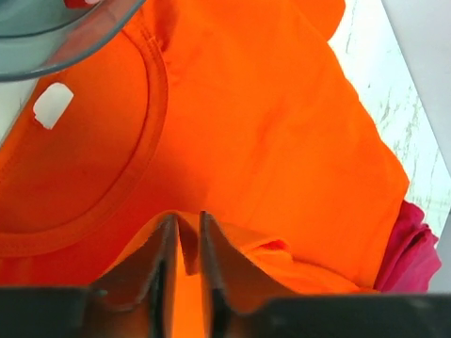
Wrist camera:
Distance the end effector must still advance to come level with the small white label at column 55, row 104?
approx. 9.8 cm
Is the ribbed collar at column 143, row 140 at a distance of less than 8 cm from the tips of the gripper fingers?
no
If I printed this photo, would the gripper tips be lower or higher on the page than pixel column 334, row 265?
higher
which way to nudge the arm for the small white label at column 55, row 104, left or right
left
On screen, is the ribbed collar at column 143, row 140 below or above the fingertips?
above
